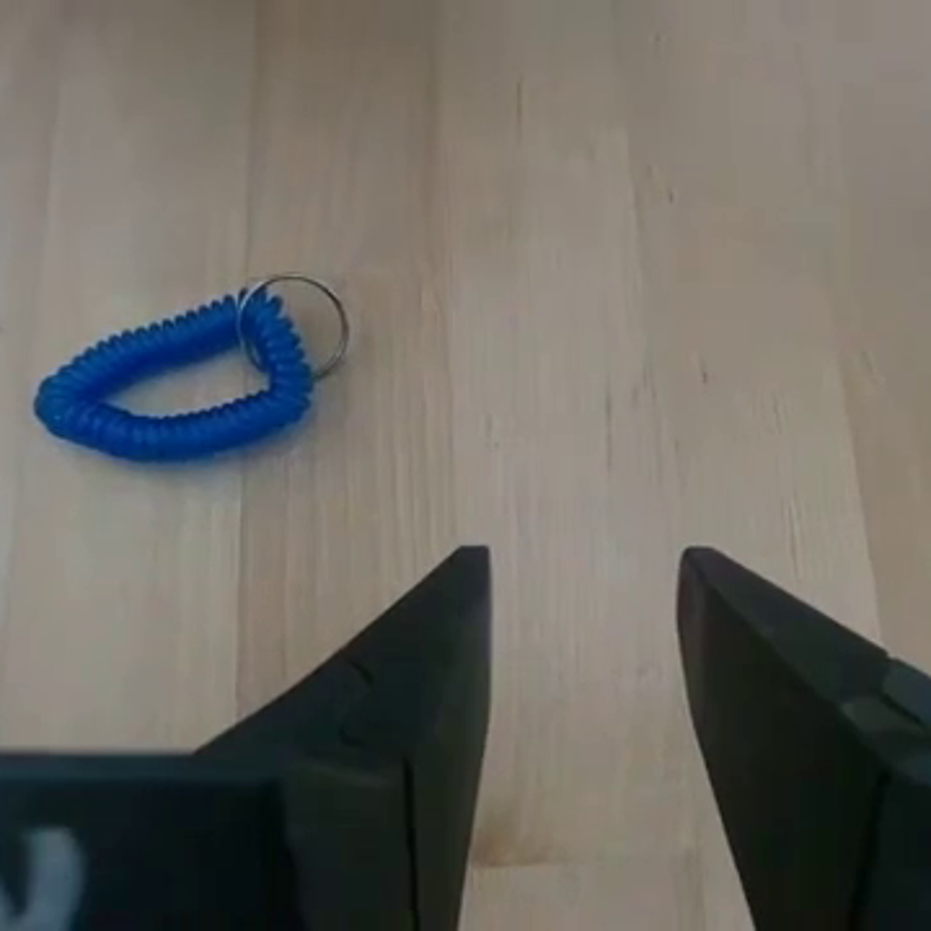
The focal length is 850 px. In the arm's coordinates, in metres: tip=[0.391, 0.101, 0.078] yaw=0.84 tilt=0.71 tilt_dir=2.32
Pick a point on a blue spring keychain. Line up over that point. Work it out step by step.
Blue spring keychain: pixel (241, 319)
Going straight down, the gripper lands at: (527, 670)
Offset right in the picture: about -0.063 m
Offset up in the picture: about 0.074 m
Picture right, in the arm's axes = (cos(yaw), sin(yaw)) = (cos(0.84), sin(0.84)) = (0.667, 0.745)
Picture up, in the arm's axes = (-sin(yaw), cos(yaw)) = (-0.745, 0.667)
Move = offset right * picture right + offset up * picture up = -0.063 * (0.667, 0.745) + 0.074 * (-0.745, 0.667) = (-0.097, 0.002) m
New position = tip + move = (0.391, 0.101) + (-0.097, 0.002) = (0.294, 0.103) m
Distance to move = sqrt((-0.097)^2 + 0.002^2) = 0.097 m
Lined up already (within 0.02 m)? 0.097 >= 0.02, so no
